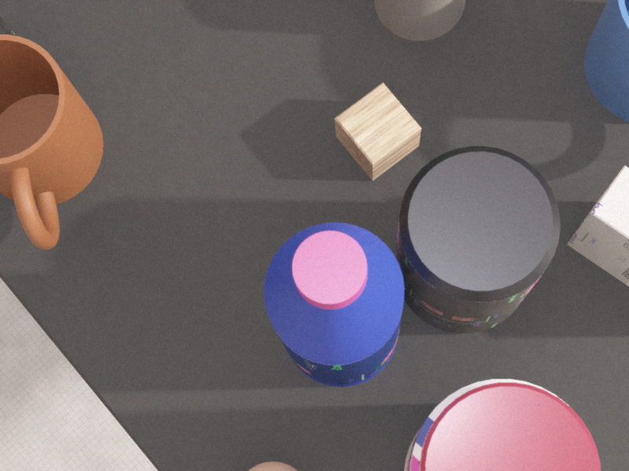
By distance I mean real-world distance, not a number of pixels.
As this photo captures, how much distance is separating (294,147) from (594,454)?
26.3 cm

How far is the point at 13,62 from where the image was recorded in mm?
604

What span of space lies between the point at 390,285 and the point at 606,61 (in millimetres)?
201

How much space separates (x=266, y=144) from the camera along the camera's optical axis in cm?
64.2

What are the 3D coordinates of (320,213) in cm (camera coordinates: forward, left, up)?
(63.1, -0.3, 1.2)

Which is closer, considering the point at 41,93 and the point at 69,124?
the point at 69,124

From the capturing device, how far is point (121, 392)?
2.012ft

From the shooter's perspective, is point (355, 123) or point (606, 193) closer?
point (606, 193)

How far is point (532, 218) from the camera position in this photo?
51.1cm

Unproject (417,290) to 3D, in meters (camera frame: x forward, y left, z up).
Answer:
(0.549, -0.051, -0.027)

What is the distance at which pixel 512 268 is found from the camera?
507mm

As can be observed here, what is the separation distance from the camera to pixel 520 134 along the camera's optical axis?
635 millimetres

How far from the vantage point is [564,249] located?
61.9 cm

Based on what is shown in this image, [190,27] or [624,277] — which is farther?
[190,27]

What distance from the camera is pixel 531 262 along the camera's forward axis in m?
0.51

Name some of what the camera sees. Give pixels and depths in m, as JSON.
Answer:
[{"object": "cube", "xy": [377, 131], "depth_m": 0.605}, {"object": "bottle", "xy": [336, 302], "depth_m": 0.446}]

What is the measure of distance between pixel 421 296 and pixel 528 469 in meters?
0.12

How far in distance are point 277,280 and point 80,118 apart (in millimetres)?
174
